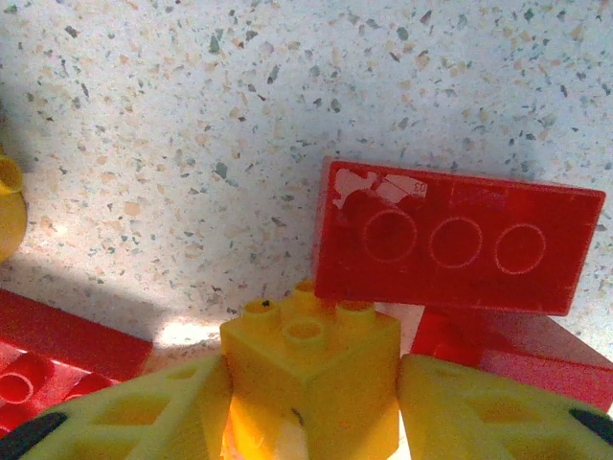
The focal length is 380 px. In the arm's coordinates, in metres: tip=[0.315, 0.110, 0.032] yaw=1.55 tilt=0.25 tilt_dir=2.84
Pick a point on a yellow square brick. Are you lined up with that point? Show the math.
Yellow square brick: pixel (311, 369)
Where the gripper would land: (313, 373)
Gap right in the image ≈ -0.001 m
Gap up in the image ≈ 0.010 m
Image right, in the arm's axes = (cos(yaw), sin(yaw)) = (cos(1.55), sin(1.55)) = (0.021, 1.000)
Image up, in the arm's axes = (-sin(yaw), cos(yaw)) = (-1.000, 0.021)
Move = gap right · image right + gap up · image up = -0.001 · (0.021, 1.000) + 0.010 · (-1.000, 0.021) = (-0.010, -0.001) m
New position = tip + move = (0.315, 0.110) + (-0.010, -0.001) = (0.305, 0.109) m
Distance to move = √((-0.010)² + (-0.001)²) = 0.010 m
Lined up (within 0.02 m)? 0.010 < 0.02, so yes
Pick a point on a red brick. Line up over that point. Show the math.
Red brick: pixel (460, 240)
Where the gripper would land: (313, 373)
Gap right in the image ≈ 0.034 m
Gap up in the image ≈ 0.033 m
Image right, in the arm's axes = (cos(yaw), sin(yaw)) = (cos(1.55), sin(1.55)) = (0.021, 1.000)
Image up, in the arm's axes = (-sin(yaw), cos(yaw)) = (-1.000, 0.021)
Move = gap right · image right + gap up · image up = 0.034 · (0.021, 1.000) + 0.033 · (-1.000, 0.021) = (-0.032, 0.035) m
New position = tip + move = (0.315, 0.110) + (-0.032, 0.035) = (0.283, 0.145) m
Distance to move = √((-0.032)² + 0.035²) = 0.047 m
Lined up before moving (within 0.02 m)? 0.047 ≥ 0.02, so no
